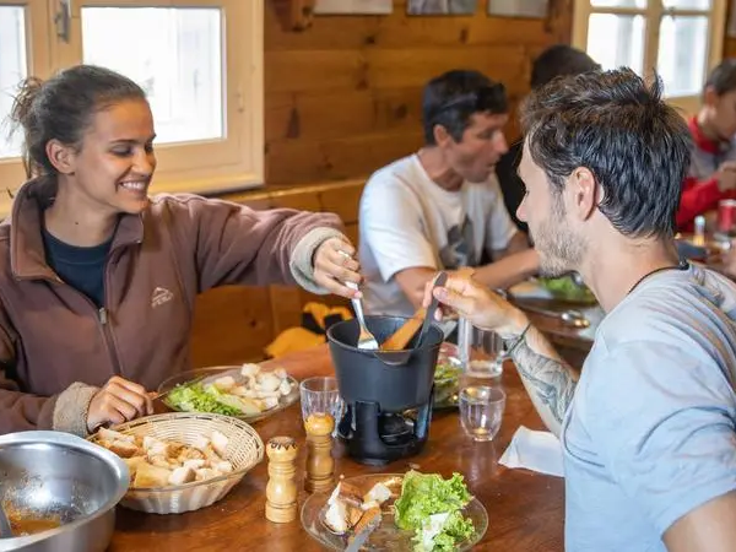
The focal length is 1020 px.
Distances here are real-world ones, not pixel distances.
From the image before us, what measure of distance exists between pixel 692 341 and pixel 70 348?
126 cm

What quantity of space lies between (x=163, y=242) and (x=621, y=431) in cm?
129

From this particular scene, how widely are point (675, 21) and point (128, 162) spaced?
3732 mm

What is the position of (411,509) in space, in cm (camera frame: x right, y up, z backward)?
(6, -33, -146)

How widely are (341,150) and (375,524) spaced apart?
6.85 ft

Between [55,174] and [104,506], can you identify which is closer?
[104,506]

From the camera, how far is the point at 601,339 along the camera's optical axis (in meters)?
1.25

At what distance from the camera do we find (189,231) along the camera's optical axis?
7.44 feet

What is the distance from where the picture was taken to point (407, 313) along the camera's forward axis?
286 cm

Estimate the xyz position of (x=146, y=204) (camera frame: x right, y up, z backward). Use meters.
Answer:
(-0.46, 0.15, -2.11)

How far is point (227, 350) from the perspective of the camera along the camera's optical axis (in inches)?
120

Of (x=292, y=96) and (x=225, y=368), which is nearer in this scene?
(x=225, y=368)

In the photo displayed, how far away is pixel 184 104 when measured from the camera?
2.99 m

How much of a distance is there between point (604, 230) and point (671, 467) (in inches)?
14.5

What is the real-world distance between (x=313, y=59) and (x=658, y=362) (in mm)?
2237

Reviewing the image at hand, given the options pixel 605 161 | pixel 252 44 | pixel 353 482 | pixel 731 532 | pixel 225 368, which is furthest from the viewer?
pixel 252 44

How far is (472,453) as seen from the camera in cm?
174

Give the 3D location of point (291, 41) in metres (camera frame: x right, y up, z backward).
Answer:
(-0.23, 0.72, -3.12)

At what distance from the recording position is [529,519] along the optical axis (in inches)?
59.9

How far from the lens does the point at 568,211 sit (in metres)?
1.36

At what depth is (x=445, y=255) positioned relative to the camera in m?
2.97

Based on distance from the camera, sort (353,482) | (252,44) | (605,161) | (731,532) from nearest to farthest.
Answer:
(731,532)
(605,161)
(353,482)
(252,44)

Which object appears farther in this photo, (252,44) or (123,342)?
(252,44)
